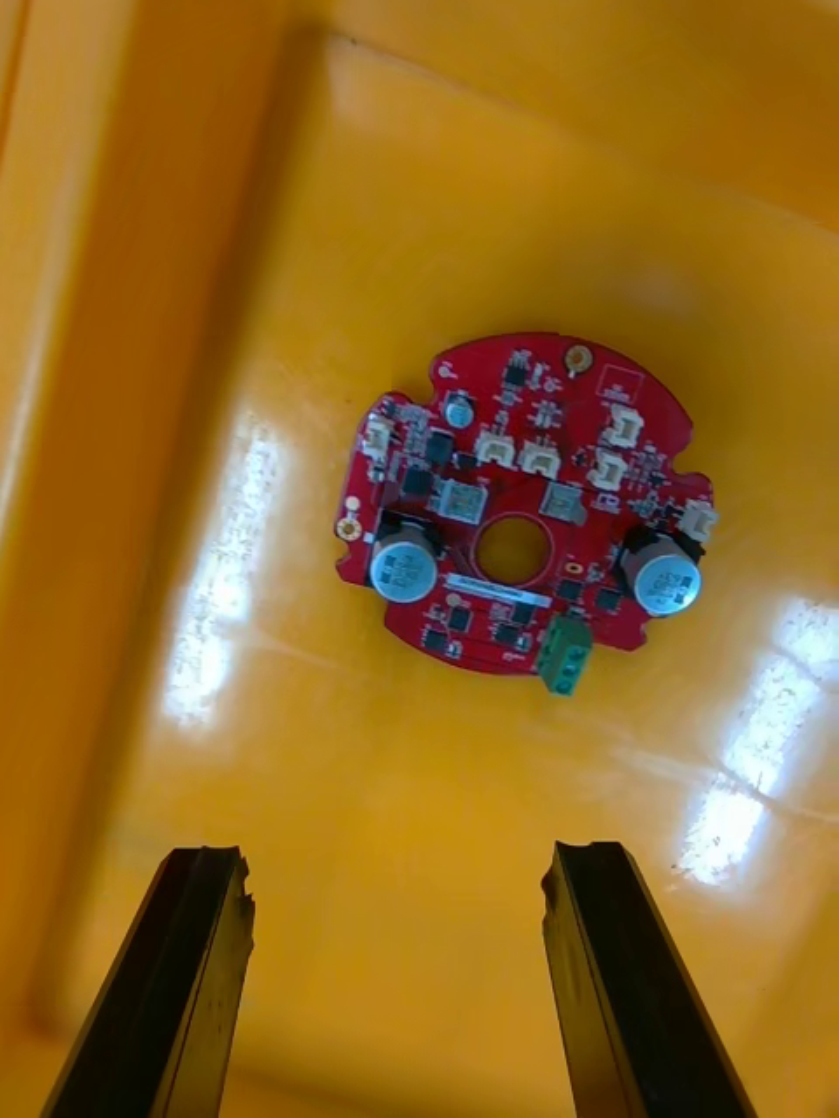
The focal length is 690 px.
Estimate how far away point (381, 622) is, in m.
0.19
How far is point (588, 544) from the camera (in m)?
0.17
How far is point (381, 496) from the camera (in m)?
0.17
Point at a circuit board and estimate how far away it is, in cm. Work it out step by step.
Location: (593, 448)
Endpoints: (350, 464), (701, 545)
Apparent size = √((701 − 350)² + (545 − 464)²) = 360 px
Physical size ≈ 8.8 cm
Depth = focal length × physical size / apparent size = 690 × 8.8 / 360 = 16.9 cm
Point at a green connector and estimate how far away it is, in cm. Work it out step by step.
Location: (563, 654)
Endpoints: (551, 692), (575, 619)
Apparent size = √((575 − 551)² + (692 − 619)²) = 77 px
Physical size ≈ 2.0 cm
Depth = focal length × physical size / apparent size = 690 × 2.0 / 77 = 17.9 cm
